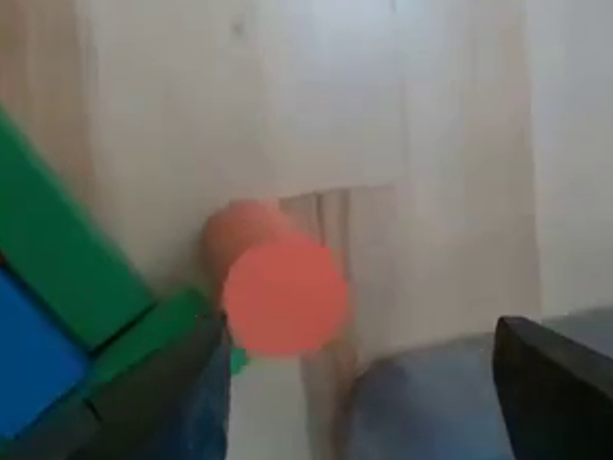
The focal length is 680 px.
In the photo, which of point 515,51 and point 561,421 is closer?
point 561,421

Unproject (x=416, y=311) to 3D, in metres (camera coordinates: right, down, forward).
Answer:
(0.037, 0.027, 0.228)

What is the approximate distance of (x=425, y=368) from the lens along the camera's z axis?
0.212m

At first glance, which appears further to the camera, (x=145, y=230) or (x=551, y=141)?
(x=551, y=141)

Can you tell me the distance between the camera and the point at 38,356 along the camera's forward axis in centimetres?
18.3

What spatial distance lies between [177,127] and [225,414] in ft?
0.394

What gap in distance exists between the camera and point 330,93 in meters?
0.210

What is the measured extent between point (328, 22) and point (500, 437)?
0.128 m

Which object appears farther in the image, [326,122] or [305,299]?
[326,122]

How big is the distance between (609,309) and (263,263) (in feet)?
0.494

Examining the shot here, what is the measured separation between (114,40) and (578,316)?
0.591ft

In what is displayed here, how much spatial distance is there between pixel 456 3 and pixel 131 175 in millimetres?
115

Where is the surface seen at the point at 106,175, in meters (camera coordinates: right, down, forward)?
(-0.059, -0.016, 0.199)

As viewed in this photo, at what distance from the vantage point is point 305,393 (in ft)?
0.732

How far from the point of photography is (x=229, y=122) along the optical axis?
0.672 ft

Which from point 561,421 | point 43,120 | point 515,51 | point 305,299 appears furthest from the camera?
point 515,51

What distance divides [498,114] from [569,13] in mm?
41

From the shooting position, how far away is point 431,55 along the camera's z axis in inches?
8.49

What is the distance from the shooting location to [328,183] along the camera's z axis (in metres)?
0.214

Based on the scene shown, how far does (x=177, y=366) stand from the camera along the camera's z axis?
0.281 feet

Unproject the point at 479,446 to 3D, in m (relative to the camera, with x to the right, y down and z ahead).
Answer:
(0.040, 0.049, 0.155)

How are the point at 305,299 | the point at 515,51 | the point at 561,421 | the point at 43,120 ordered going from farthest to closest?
1. the point at 515,51
2. the point at 43,120
3. the point at 305,299
4. the point at 561,421

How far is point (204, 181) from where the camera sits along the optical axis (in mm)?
206
